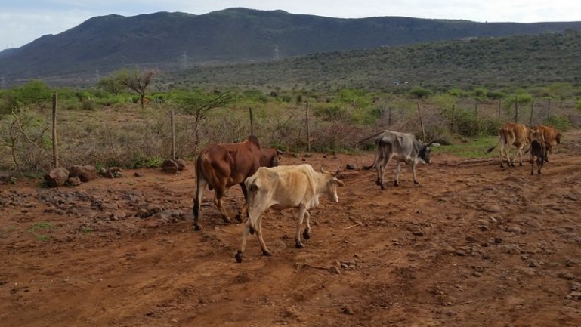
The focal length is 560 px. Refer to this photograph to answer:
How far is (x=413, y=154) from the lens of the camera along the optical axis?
14.7m

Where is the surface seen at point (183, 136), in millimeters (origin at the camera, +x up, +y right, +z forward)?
(855, -3376, 17509)

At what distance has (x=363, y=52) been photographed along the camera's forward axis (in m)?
73.2

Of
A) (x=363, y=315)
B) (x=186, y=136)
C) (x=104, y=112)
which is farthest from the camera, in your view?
(x=104, y=112)

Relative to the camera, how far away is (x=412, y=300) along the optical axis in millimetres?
7052

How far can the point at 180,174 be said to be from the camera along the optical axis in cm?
1526

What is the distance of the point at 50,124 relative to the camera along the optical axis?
16638 mm

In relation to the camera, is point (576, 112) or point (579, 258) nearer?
point (579, 258)

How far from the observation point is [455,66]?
60.8 m

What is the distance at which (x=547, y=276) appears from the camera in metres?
7.73

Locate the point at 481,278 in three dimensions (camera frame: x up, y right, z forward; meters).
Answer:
(-1.56, 2.58, 7.74)

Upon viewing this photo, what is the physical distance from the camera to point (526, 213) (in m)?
11.0

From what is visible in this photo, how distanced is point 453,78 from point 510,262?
51474mm

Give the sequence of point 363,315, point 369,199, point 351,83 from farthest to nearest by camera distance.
1. point 351,83
2. point 369,199
3. point 363,315

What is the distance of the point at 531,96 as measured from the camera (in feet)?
132

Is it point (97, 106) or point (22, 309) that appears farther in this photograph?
point (97, 106)

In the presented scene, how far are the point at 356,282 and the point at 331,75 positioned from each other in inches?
2378

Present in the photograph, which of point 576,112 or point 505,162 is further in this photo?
point 576,112

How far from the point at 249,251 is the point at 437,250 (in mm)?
2935

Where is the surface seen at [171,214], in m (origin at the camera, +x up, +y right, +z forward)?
(-1.00, -2.34, 10.86)

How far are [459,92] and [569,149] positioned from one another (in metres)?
21.0

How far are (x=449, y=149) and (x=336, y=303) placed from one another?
54.2 ft

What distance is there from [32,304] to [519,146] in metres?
14.8
